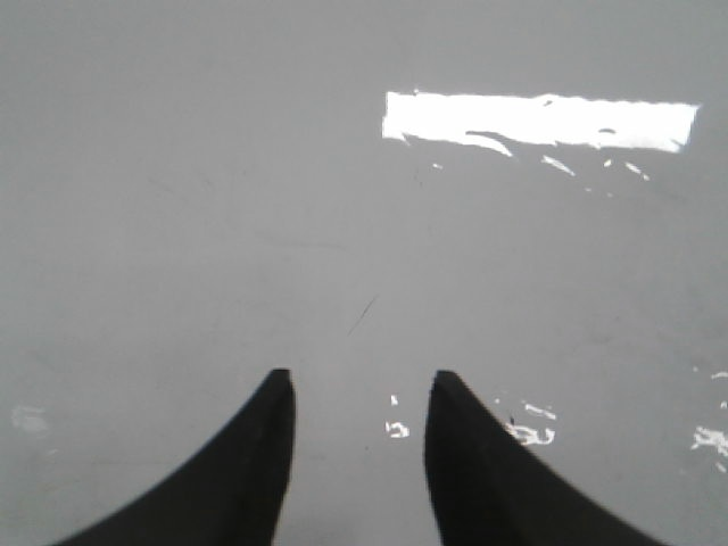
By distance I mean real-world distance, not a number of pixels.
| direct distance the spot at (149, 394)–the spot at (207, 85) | 11 centimeters |
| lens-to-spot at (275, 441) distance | 11 centimeters |
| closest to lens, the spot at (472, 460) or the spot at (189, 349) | The spot at (472, 460) |
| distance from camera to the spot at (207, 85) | 20 centimeters |
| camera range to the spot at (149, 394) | 19 centimeters |
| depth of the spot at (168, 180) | 20 centimeters |
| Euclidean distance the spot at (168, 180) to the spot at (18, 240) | 5 centimeters |
